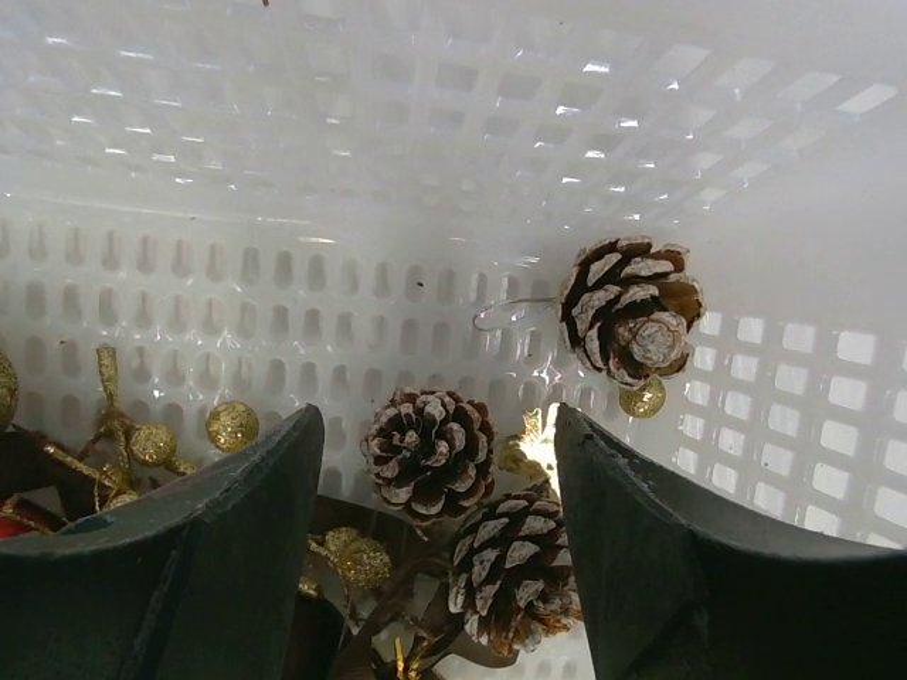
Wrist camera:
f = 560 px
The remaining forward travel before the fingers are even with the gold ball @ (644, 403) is 1.5 cm.
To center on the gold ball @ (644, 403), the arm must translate right.
